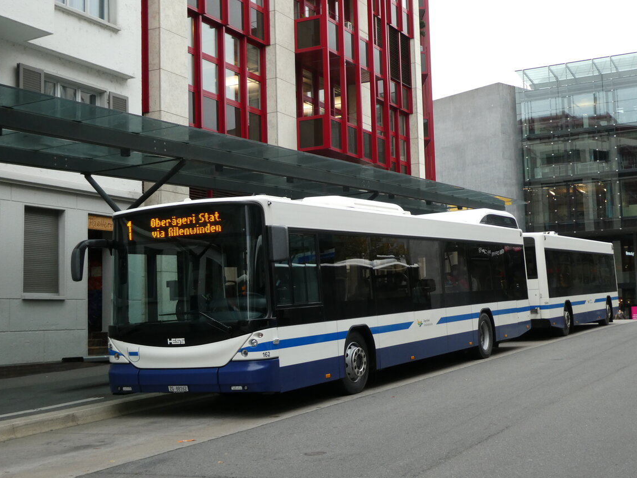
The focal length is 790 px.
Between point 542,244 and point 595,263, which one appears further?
point 595,263

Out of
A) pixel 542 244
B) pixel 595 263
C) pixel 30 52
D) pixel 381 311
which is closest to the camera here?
pixel 381 311

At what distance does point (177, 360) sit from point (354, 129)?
64.8 feet

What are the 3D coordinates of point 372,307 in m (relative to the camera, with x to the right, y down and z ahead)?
(0.84, 1.07, 12.36)

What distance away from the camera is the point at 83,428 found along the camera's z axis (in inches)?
385

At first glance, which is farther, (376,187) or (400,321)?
(376,187)

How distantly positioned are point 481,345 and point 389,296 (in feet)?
14.6

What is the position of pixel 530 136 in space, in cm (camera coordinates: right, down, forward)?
(1645, -792, 6126)

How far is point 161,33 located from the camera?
21619 mm

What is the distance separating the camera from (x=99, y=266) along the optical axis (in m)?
21.0

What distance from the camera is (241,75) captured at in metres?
24.9

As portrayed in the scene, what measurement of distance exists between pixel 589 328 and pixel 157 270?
20.7 metres

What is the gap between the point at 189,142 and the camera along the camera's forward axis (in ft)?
45.5

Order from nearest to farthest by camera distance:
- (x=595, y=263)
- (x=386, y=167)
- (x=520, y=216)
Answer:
(x=595, y=263) → (x=386, y=167) → (x=520, y=216)

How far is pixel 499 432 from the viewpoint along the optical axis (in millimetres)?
7997

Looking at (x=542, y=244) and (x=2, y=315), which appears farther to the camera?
(x=542, y=244)

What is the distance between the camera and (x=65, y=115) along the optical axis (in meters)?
11.8

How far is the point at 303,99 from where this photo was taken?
27751mm

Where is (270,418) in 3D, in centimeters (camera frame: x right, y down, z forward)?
(-60, 226, 997)

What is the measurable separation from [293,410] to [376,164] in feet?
67.3

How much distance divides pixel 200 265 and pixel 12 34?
9802 mm

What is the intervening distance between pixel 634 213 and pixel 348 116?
35.8 meters

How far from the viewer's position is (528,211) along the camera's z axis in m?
61.1
